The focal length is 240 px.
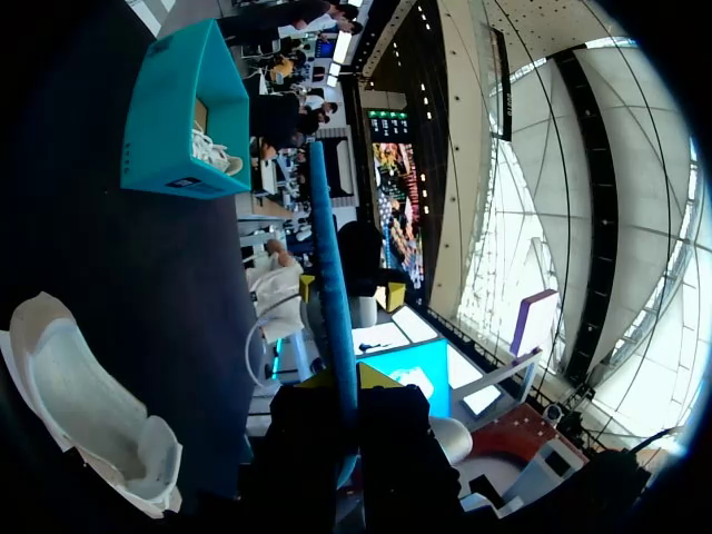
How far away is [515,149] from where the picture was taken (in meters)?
4.062

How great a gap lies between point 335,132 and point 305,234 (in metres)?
5.206

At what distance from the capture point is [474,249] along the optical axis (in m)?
5.670

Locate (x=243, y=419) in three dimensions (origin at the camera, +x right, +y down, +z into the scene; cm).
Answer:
(-32.3, 43.2, 53.6)

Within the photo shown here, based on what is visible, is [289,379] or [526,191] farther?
[526,191]

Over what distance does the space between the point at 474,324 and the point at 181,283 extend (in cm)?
624.9

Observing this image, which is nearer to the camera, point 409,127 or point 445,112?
point 445,112

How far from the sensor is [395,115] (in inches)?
253.35

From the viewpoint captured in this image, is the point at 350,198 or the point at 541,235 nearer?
the point at 541,235

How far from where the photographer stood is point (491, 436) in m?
1.766

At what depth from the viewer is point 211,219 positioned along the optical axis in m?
0.583

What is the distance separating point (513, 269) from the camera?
4635mm

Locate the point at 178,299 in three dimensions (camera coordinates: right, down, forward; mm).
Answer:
(-347, 54, 372)

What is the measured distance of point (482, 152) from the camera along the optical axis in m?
4.763

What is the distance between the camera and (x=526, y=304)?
1713 millimetres

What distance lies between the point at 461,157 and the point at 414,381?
5.566 metres

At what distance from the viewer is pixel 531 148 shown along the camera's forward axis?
358.7 centimetres

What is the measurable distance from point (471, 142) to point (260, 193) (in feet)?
17.589

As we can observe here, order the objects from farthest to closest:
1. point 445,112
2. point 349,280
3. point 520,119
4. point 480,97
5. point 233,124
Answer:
point 445,112 > point 480,97 > point 520,119 > point 233,124 > point 349,280

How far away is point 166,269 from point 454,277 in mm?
6766

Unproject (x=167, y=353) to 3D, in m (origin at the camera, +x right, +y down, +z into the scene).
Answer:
(-0.324, 0.141, 0.298)

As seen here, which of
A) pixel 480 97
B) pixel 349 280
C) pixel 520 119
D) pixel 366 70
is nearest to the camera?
pixel 349 280

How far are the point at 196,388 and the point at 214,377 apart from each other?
9.5 cm
